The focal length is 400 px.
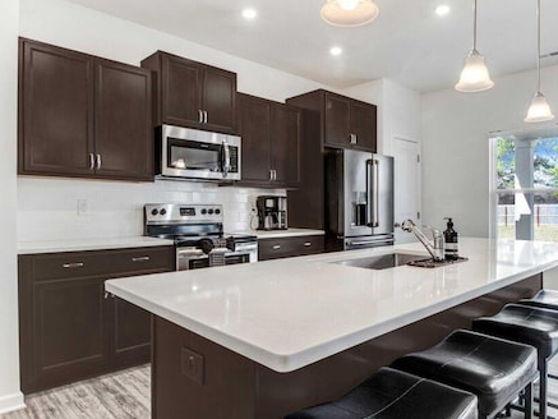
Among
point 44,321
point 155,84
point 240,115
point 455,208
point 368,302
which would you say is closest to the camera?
point 368,302

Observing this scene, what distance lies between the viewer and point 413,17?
130 inches

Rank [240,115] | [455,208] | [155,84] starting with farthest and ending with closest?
[455,208] → [240,115] → [155,84]

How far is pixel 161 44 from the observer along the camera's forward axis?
12.6 ft

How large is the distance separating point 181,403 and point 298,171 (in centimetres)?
342

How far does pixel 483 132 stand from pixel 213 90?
132 inches

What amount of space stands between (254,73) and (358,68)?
1.20 meters

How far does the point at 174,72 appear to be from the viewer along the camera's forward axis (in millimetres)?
3492

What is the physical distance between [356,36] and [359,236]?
2.08 m

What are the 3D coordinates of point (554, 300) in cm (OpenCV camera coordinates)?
(165, 55, 225)

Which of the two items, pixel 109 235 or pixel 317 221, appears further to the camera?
pixel 317 221

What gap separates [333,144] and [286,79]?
3.49 ft

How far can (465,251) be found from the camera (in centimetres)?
248

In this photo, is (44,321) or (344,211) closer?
(44,321)

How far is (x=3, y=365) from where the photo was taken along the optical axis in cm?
252

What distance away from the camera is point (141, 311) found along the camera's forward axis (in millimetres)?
3108

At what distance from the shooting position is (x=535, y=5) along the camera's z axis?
2.99 metres

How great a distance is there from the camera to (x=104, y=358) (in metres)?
2.93

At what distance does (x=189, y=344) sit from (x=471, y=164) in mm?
4709

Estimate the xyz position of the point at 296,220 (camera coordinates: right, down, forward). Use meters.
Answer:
(0.22, 0.13, 4.70)

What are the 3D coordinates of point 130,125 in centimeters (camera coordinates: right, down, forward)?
(-116, -66, 332)

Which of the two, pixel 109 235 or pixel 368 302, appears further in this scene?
pixel 109 235

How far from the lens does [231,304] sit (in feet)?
3.89
